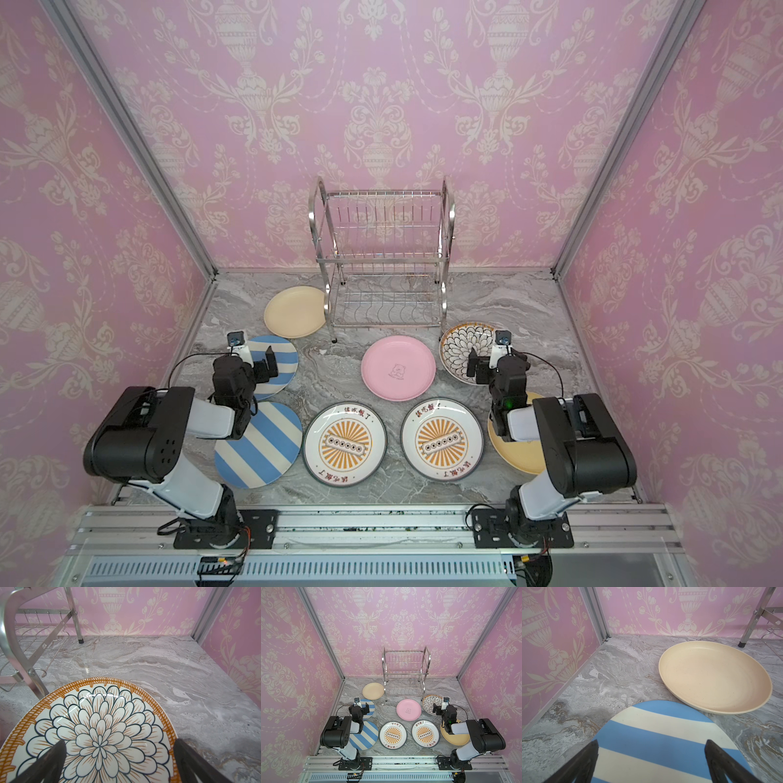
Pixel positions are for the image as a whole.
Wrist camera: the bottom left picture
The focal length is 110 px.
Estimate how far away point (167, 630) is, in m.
0.422
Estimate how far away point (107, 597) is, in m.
0.347
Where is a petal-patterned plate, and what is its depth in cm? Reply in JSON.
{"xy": [102, 716], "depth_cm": 19.3}
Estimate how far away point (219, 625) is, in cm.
35.2
